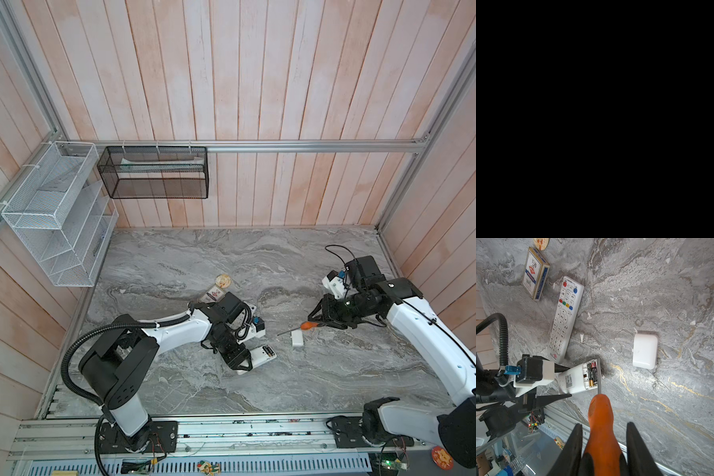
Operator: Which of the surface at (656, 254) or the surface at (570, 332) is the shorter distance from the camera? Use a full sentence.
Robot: Between the surface at (656, 254) and the surface at (570, 332), the one closer to the camera is the surface at (656, 254).
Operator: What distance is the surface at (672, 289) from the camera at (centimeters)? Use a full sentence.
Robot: The estimated depth of the surface at (672, 289) from the camera is 17.7cm.
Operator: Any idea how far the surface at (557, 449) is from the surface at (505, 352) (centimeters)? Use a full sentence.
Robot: A straight line from the surface at (557, 449) to the surface at (505, 352) would be 44.6cm long.
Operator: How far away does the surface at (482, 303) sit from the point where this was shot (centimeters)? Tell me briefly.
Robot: Measured from the camera, the surface at (482, 303) is 59.3cm away.
